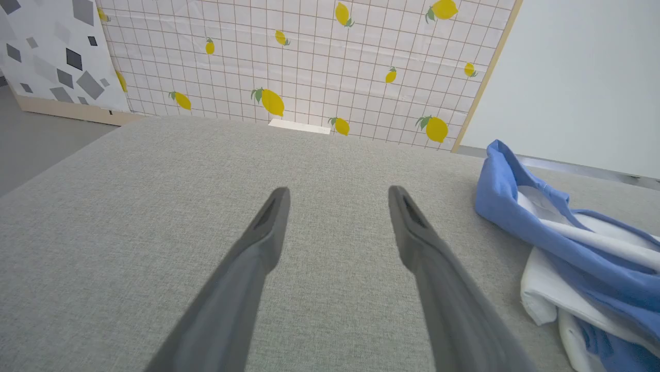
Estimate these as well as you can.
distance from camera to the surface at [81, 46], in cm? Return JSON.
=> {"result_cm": 81}
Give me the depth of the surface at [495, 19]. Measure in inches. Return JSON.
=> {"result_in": 27}
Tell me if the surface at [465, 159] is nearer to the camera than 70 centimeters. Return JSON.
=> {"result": true}
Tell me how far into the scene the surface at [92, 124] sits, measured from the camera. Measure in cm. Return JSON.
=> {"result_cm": 102}
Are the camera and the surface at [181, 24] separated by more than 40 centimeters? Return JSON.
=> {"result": true}
